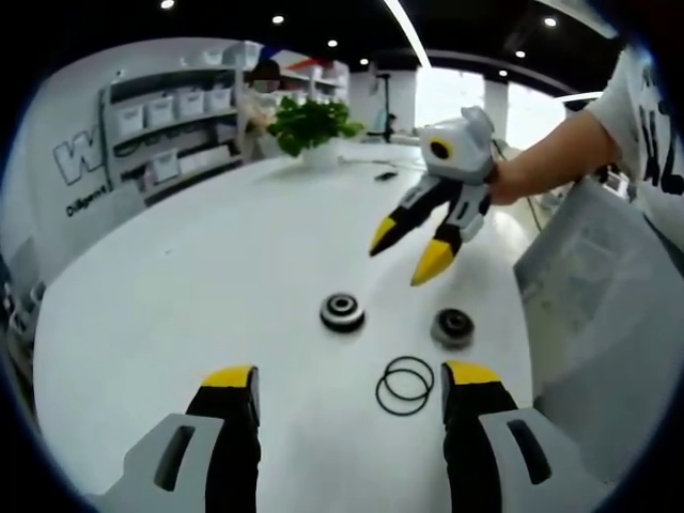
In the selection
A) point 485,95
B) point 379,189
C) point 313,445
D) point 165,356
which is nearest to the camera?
point 313,445

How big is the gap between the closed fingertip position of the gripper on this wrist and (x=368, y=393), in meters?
0.064

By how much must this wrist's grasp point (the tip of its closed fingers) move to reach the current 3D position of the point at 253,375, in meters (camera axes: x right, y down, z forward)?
(-0.049, -0.004, -0.022)

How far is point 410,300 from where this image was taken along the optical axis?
0.244 meters

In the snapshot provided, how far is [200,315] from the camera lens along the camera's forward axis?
224 millimetres

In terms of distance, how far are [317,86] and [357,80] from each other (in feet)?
4.247

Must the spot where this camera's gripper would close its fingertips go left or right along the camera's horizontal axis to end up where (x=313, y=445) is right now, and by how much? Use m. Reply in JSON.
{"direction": "left", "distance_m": 0.028}

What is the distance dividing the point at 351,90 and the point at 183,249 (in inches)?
202.40

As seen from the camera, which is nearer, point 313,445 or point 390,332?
point 313,445

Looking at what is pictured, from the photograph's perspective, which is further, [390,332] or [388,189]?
[388,189]

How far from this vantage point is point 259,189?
0.632 metres

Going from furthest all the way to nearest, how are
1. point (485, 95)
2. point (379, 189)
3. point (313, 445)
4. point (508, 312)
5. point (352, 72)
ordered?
point (352, 72) > point (485, 95) > point (379, 189) > point (508, 312) > point (313, 445)

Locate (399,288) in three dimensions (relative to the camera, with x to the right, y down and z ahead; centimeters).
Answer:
(6.1, 3.0, 26.2)

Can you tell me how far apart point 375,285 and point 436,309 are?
76 millimetres

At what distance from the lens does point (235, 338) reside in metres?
0.202

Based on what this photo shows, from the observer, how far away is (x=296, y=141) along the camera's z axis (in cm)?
71.7

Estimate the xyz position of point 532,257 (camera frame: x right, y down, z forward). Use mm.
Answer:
(282, -9, 263)

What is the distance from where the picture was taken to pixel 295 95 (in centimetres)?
267.1

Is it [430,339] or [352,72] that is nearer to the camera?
[430,339]

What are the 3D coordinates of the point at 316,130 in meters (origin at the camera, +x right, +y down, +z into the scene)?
(-0.107, -0.460, 0.694)

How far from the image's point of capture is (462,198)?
210mm

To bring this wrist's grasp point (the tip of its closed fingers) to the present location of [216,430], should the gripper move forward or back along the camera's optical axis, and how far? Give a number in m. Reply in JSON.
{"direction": "back", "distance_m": 0.066}

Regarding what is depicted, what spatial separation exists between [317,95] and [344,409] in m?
4.295

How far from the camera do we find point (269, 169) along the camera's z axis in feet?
2.995

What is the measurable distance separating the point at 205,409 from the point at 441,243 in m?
0.211

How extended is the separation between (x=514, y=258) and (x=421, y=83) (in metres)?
5.096

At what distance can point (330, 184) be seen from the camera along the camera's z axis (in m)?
0.629
